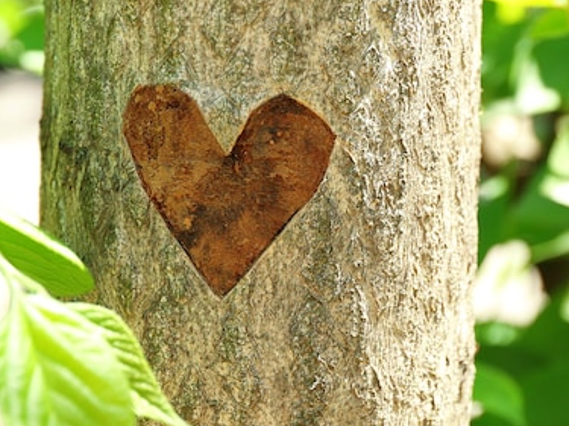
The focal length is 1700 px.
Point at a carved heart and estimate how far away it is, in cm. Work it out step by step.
Pixel: (223, 181)
Edges: (125, 137), (305, 203)
Span in pixels = sqrt((305 - 125)**2 + (203 - 137)**2) = 192 px
True span ~ 6.4 cm
Depth = focal length * true span / span in pixels = 1700 * 6.4 / 192 = 56.7 cm
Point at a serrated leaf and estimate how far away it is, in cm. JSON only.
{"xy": [29, 249], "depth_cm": 49.8}
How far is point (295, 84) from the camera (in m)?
0.56
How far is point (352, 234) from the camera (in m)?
0.56
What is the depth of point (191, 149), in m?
0.56
